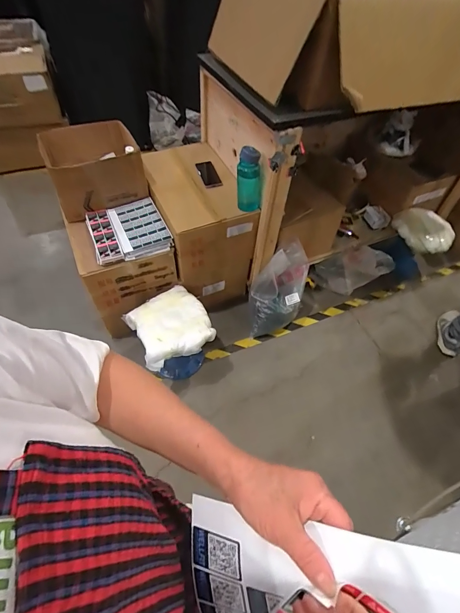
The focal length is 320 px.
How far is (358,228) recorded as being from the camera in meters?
1.943

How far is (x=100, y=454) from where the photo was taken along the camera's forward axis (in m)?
0.218

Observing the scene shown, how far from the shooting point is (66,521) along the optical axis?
17.6 centimetres

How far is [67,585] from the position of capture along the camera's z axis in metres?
0.160

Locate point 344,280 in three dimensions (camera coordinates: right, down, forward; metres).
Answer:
(0.616, -0.139, 1.743)

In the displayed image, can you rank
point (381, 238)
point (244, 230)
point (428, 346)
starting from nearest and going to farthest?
point (244, 230), point (428, 346), point (381, 238)

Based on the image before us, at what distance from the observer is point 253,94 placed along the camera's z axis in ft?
3.989

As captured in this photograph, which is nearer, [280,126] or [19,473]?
[19,473]

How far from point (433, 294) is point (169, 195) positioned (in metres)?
1.533

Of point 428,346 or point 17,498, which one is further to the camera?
point 428,346

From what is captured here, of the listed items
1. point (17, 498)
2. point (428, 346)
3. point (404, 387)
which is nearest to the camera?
point (17, 498)

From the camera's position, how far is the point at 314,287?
1.741m

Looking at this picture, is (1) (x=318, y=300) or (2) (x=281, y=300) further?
(1) (x=318, y=300)

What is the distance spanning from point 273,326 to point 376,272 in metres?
0.626

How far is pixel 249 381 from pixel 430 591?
118.7 centimetres

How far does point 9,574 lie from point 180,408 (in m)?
0.169

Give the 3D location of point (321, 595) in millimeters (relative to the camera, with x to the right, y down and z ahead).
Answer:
(68, 214, 240)

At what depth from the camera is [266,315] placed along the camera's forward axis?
1.489 m

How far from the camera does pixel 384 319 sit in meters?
1.672

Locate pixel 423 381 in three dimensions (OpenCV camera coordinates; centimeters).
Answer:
(88.0, 34.1, 147.4)

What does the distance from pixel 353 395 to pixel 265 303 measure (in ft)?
1.797

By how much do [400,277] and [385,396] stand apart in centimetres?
82.1

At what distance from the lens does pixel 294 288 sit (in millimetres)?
1470
